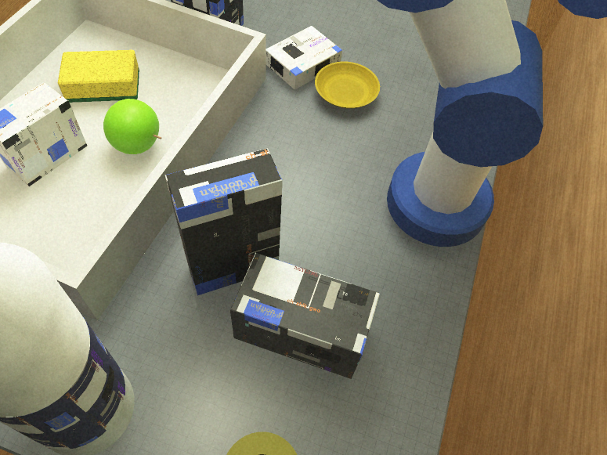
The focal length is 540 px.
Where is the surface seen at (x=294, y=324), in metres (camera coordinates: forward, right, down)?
(0.487, -0.008, 0.088)

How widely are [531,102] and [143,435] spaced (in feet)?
1.477

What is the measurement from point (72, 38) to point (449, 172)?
57.2 cm

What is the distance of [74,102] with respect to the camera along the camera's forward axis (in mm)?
709

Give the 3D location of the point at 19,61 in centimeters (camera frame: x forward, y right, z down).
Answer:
(71.0, -37.4, -21.9)

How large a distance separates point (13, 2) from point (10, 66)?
5.200ft

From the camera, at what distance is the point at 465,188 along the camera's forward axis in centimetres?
57.1

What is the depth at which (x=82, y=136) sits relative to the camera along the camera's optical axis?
655mm

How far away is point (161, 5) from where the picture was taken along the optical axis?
716 mm

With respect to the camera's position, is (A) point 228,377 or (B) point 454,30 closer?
(B) point 454,30

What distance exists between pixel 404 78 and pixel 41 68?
0.505 metres

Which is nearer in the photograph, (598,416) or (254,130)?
(598,416)

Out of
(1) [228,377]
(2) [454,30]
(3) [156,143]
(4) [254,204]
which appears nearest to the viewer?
(2) [454,30]

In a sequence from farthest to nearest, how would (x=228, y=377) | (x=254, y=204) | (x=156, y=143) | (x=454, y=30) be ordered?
(x=156, y=143), (x=228, y=377), (x=254, y=204), (x=454, y=30)

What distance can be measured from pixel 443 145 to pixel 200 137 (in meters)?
0.279

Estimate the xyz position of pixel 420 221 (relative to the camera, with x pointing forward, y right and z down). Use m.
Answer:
(0.603, 0.131, -0.007)

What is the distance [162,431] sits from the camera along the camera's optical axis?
0.501 m

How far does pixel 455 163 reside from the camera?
541mm

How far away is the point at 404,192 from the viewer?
2.045ft

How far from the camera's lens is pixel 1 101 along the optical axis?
0.703 metres

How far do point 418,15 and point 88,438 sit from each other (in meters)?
0.436

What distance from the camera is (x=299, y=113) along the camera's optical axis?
0.727 m

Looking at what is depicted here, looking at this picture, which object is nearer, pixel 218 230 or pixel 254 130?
pixel 218 230
